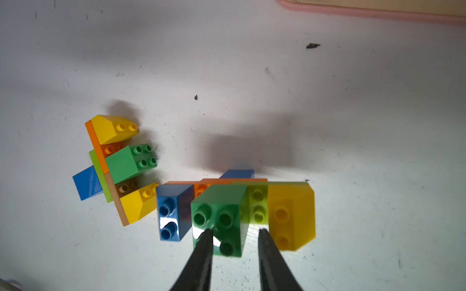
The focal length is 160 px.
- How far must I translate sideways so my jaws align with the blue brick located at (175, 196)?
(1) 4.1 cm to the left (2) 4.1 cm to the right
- (1)
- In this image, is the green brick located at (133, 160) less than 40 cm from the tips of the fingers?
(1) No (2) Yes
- (2)
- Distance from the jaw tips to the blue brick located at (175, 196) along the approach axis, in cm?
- 2.3 cm
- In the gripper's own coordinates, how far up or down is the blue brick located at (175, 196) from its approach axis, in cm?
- 0.7 cm up
